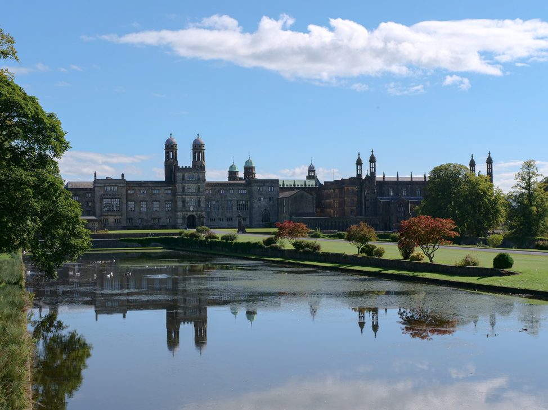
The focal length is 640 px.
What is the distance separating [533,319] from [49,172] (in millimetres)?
24341

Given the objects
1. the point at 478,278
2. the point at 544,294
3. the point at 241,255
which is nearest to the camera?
the point at 544,294

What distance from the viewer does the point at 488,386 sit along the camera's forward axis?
1588 cm

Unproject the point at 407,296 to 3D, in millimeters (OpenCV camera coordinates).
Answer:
(6730, 4624, 32125)

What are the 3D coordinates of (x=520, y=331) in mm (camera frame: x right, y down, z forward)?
(8635, 4451, 22281)

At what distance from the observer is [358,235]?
51281 millimetres

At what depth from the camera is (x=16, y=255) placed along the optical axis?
170 feet

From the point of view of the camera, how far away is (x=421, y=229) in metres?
43.1

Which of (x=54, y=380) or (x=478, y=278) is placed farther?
(x=478, y=278)

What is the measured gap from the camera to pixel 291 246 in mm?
67625

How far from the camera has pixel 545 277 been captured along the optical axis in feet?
111

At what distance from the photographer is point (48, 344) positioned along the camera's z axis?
70.9 feet

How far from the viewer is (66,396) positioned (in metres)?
15.5

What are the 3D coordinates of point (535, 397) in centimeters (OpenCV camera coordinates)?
(619, 456, 1502)

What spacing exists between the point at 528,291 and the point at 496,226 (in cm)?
5016

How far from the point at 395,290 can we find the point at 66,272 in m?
27.4

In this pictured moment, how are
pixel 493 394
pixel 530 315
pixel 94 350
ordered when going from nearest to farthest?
pixel 493 394 → pixel 94 350 → pixel 530 315

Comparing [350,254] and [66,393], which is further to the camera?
[350,254]

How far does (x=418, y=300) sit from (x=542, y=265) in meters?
13.8

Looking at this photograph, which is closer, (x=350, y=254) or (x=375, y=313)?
(x=375, y=313)

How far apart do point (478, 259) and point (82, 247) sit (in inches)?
980

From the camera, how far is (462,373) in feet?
56.0

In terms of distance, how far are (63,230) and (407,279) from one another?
20813mm
